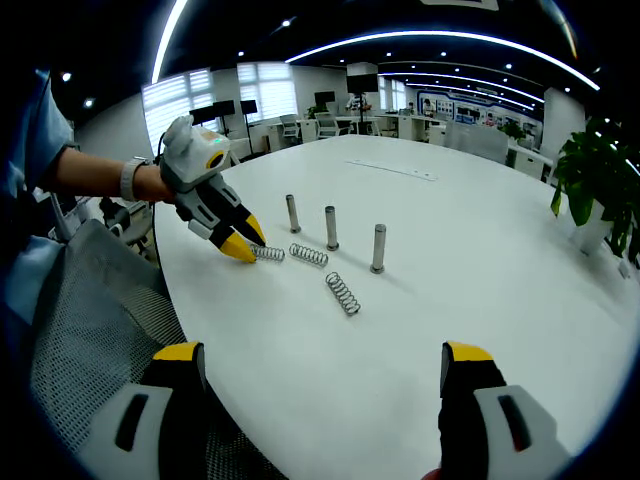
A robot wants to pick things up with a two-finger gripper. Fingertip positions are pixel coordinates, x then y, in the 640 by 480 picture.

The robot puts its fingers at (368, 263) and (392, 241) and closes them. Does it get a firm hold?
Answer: Yes

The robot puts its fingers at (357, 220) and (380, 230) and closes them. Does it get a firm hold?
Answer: No

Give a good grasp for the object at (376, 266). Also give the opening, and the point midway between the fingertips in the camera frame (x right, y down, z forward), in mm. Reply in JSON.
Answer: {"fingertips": [[368, 256], [388, 244]], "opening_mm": 33, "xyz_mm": [61, 3, 227]}

